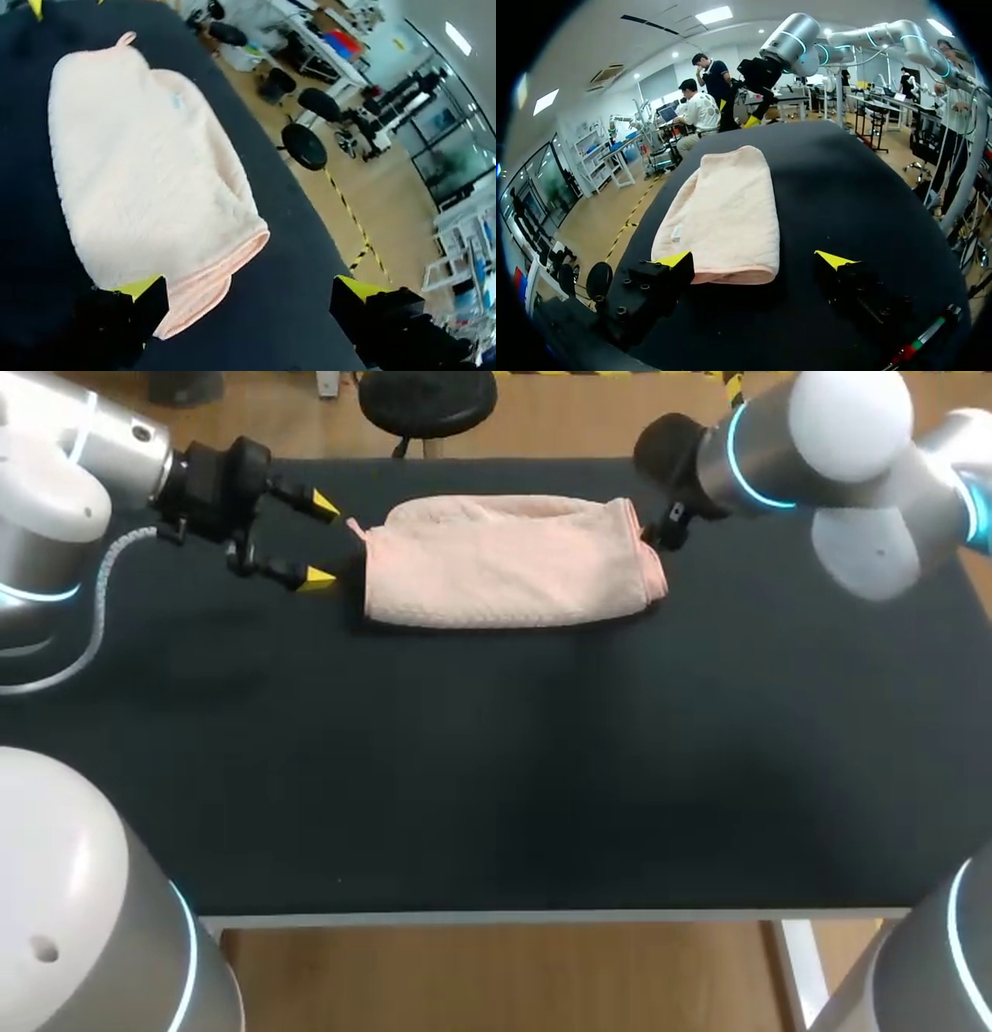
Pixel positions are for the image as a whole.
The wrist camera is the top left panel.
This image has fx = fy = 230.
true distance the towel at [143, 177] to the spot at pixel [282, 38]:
286.1 cm
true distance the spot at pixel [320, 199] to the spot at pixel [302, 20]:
150.5 cm
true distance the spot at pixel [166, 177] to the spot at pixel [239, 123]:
18.9 cm
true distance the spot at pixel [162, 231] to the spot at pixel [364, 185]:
230.9 cm
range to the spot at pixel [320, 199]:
163.7 cm
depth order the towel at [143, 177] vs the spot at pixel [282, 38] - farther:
The spot at pixel [282, 38]
